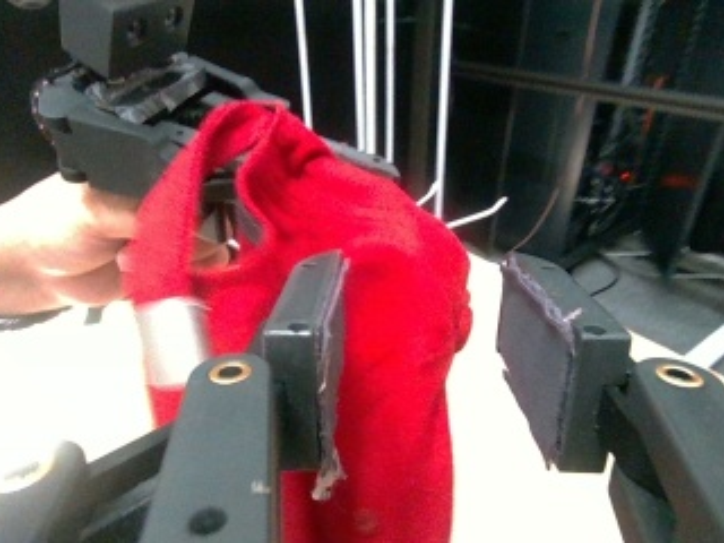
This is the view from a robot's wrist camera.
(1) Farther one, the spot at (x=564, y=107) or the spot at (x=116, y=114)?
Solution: The spot at (x=564, y=107) lies farther out.
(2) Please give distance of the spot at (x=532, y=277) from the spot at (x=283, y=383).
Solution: Roughly 4.5 centimeters.
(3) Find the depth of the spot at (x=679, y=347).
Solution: The camera is 156.9 centimeters from the spot at (x=679, y=347).
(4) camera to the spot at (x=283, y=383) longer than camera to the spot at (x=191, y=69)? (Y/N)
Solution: N
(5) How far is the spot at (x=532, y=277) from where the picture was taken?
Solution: The spot at (x=532, y=277) sits about 8.3 centimeters away.
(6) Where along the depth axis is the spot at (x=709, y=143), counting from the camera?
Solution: Depth: 146.9 centimeters.
